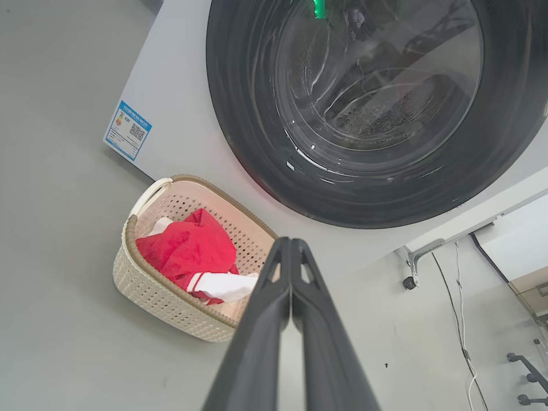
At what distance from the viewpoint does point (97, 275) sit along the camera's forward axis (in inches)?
17.21

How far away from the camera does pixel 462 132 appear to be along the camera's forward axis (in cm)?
37.6

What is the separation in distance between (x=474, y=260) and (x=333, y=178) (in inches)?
102.73

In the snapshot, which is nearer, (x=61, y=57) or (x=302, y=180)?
(x=302, y=180)

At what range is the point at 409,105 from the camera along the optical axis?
0.41m

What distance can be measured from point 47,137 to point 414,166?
62.4 cm

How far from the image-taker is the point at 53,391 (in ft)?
1.10

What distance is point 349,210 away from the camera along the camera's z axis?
1.486 ft

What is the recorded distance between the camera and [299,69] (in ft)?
1.38

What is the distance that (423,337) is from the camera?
1.02 metres

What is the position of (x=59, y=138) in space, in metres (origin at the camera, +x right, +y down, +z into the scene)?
(-0.386, -0.120, 0.521)

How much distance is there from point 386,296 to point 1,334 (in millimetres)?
1000

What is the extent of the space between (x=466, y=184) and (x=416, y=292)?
975 mm

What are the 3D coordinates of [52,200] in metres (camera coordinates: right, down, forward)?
(-0.346, -0.008, 0.456)

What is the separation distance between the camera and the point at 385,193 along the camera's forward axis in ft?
1.41

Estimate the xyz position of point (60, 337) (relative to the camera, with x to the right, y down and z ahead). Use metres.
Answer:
(-0.271, 0.169, 0.370)

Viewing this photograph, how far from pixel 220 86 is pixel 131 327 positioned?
14.69 inches

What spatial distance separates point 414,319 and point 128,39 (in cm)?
136.0

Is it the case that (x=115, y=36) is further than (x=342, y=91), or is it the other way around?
(x=115, y=36)

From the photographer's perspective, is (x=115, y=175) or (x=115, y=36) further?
(x=115, y=36)

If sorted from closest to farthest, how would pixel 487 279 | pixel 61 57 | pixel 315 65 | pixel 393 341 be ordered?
pixel 315 65 → pixel 61 57 → pixel 393 341 → pixel 487 279

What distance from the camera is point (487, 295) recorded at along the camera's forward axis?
2.02 m

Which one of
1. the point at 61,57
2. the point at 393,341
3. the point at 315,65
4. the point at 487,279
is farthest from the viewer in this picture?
the point at 487,279
